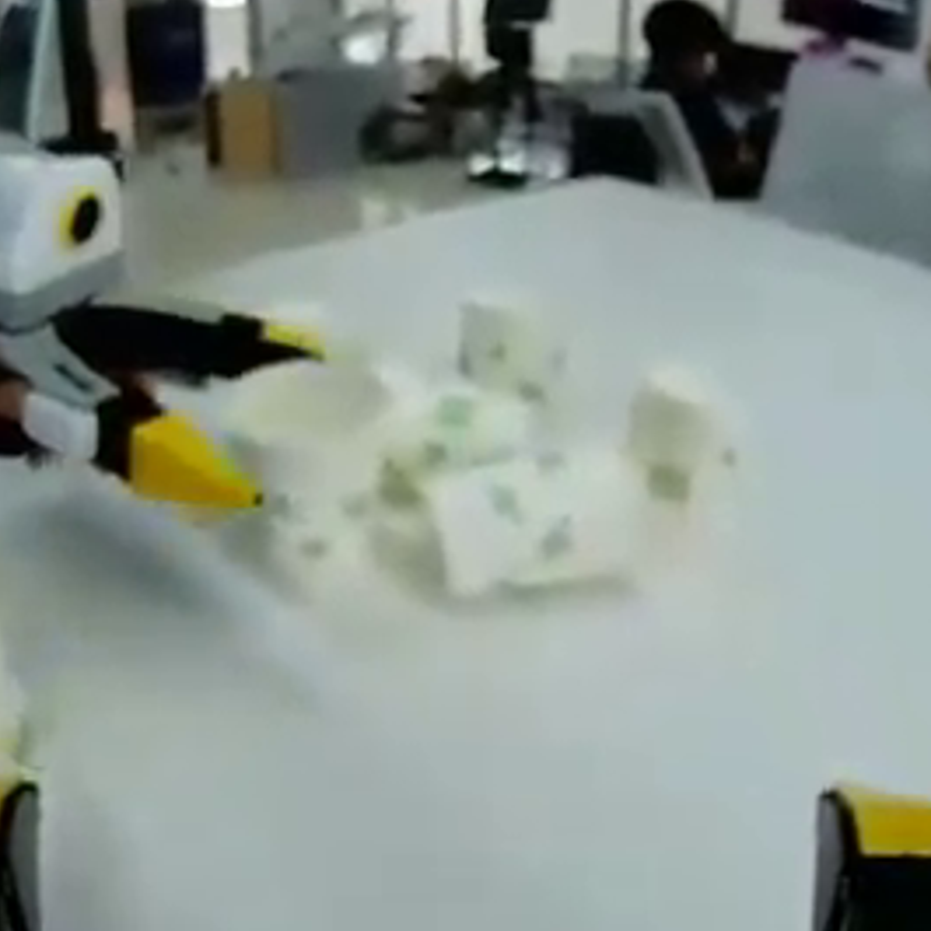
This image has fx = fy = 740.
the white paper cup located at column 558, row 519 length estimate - 8.6 cm
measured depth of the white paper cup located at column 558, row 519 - 28.7 cm
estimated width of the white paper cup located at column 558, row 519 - 5.1 cm
